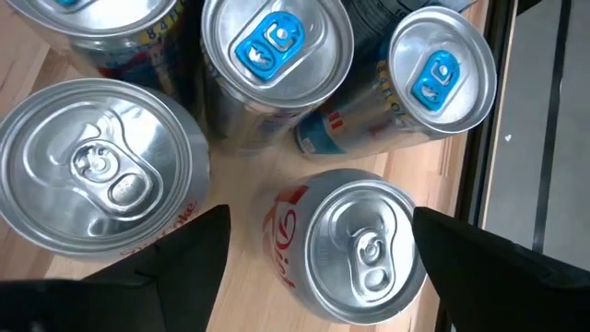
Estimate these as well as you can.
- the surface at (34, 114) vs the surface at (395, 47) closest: The surface at (34, 114).
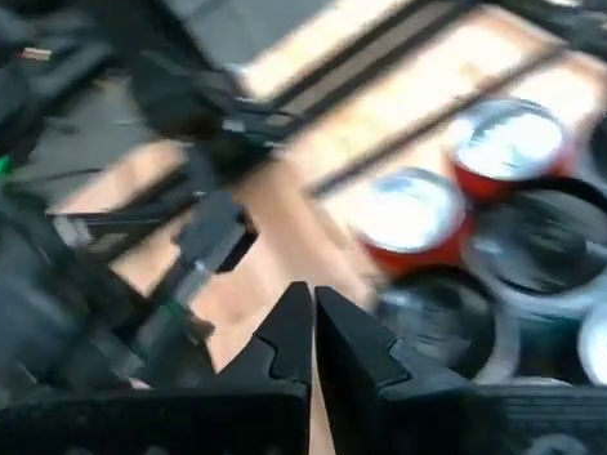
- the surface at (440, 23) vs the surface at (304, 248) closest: The surface at (304, 248).
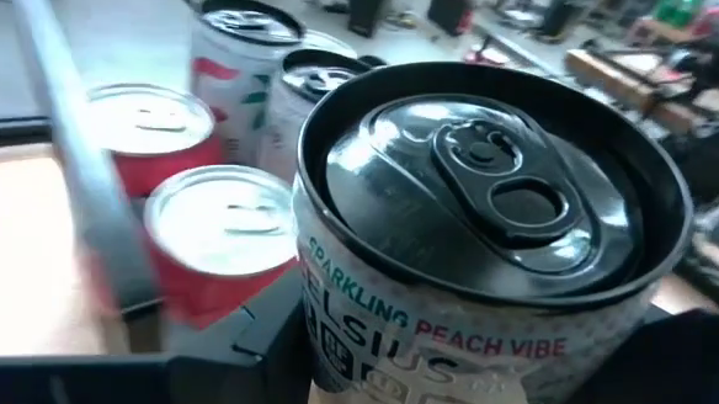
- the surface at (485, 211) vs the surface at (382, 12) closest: The surface at (485, 211).
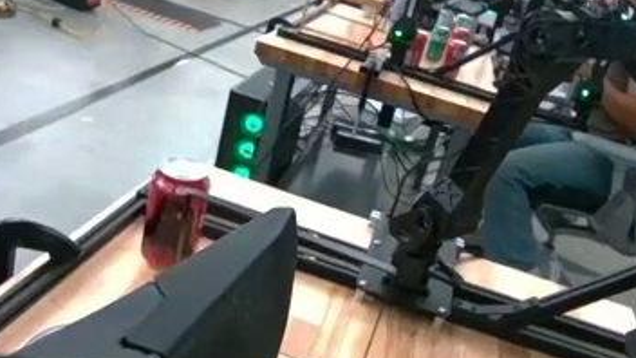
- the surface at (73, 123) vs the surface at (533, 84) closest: The surface at (533, 84).
